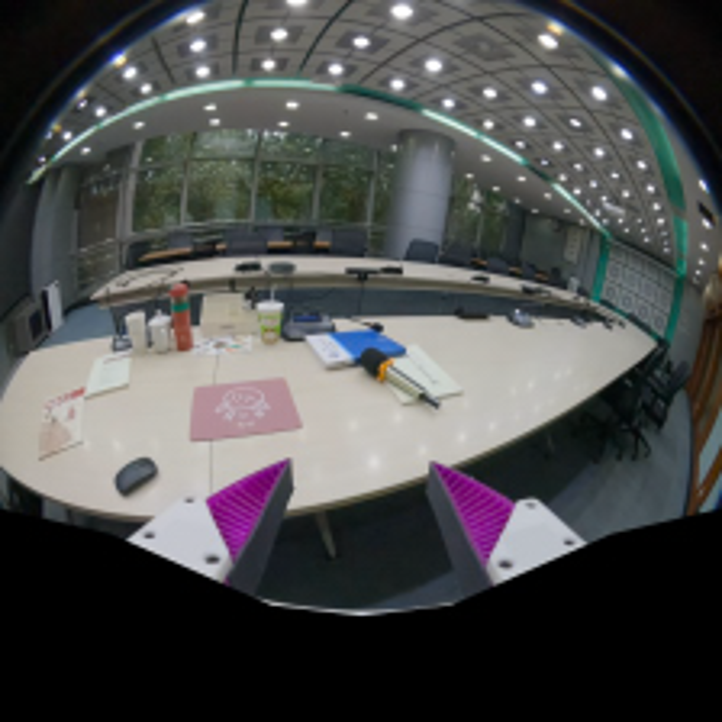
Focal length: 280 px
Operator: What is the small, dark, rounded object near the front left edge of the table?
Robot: It is a computer mouse.
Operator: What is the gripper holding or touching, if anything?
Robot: Nothing at all
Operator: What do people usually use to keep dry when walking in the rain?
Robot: An umbrella or raincoat
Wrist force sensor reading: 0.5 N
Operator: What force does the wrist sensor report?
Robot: 0.5 N
Operator: What's nearer the camera in this picture, the table leg seen at x=323, y=536 or pixel x=195, y=172?
Robot: the table leg seen at x=323, y=536
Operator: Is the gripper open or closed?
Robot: The gripper is open.
